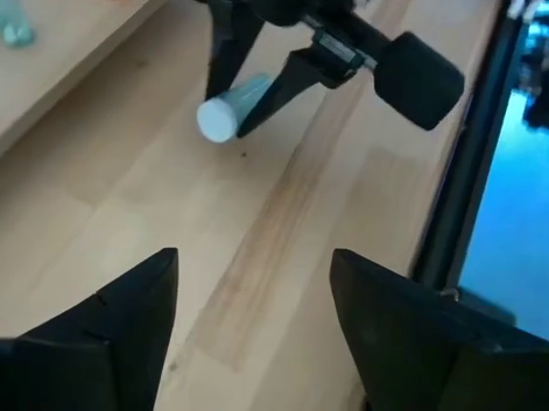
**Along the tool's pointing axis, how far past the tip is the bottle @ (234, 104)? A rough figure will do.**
15 cm

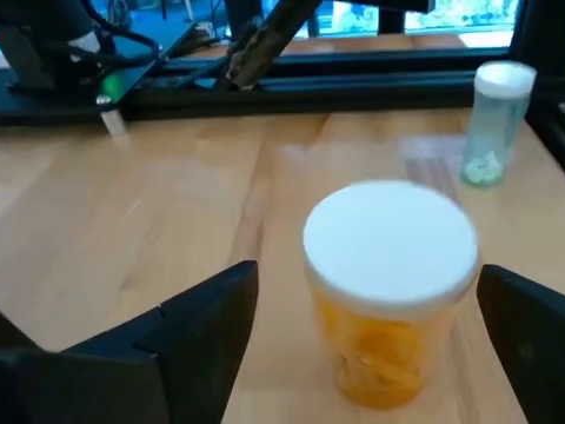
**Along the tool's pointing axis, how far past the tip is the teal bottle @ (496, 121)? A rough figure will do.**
10 cm

